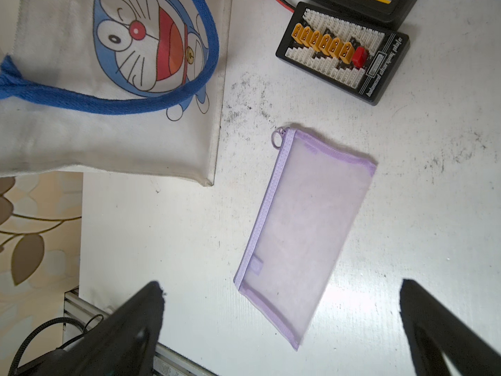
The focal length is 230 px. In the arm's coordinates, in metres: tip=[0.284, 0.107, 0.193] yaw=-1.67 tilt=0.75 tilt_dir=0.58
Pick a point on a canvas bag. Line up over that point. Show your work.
Canvas bag: pixel (121, 12)
Spot straight below the gripper: (365, 227)
Gap right in the picture ≈ -0.187 m
Gap up in the picture ≈ 0.195 m
Picture right, in the arm's axes = (cos(yaw), sin(yaw)) = (cos(-1.67), sin(-1.67)) = (-0.099, -0.995)
Picture up, in the arm's axes = (-sin(yaw), cos(yaw)) = (0.995, -0.099)
Move = gap right × picture right + gap up × picture up = -0.187 × (-0.099, -0.995) + 0.195 × (0.995, -0.099) = (0.213, 0.167) m
Target = tip + move = (0.284, 0.107) + (0.213, 0.167) = (0.497, 0.274) m
Distance to move = √(0.213² + 0.167²) = 0.271 m
Lined up before the move (within 0.02 m)? 0.271 ≥ 0.02, so no
